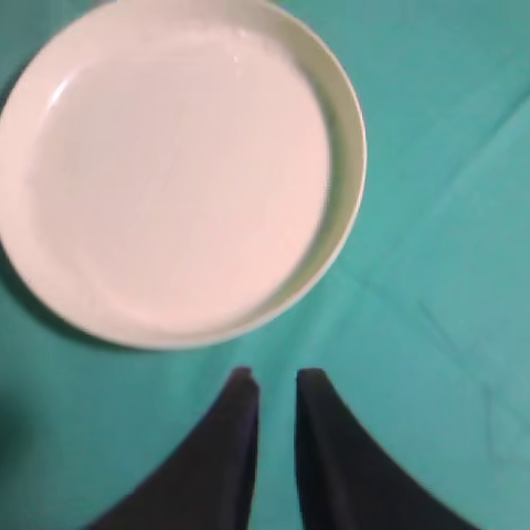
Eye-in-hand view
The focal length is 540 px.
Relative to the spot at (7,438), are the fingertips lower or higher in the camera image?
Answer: Higher.
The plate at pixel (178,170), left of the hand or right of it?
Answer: Left.
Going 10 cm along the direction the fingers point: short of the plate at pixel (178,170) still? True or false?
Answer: True.
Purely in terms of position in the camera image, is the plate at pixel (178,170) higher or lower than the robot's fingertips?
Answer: Higher.
